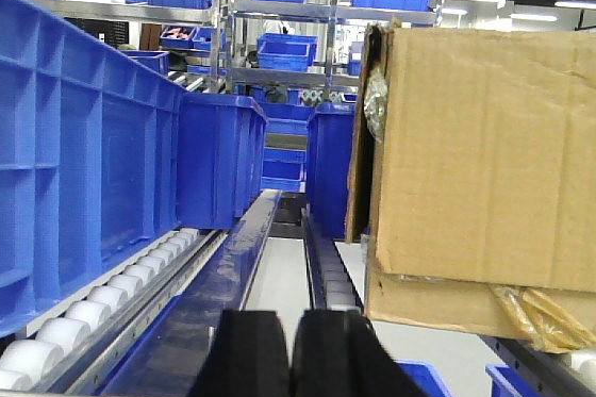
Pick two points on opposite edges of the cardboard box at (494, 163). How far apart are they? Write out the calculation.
Real span: about 18.6 cm
Edges: (485, 334), (502, 32)
Apparent span = sqrt((502 - 485)^2 + (334 - 32)^2) = 302 px
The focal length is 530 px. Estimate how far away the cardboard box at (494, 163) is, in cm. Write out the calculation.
Distance from the camera = focal length * real span / apparent span = 530 * 18.6 / 302 = 32.6 cm
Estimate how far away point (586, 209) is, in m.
0.319
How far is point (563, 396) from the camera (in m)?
0.321
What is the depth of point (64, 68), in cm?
30.2
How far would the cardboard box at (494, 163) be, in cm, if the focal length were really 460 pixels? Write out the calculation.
Distance from the camera = focal length * real span / apparent span = 460 * 18.6 / 302 = 28.3 cm
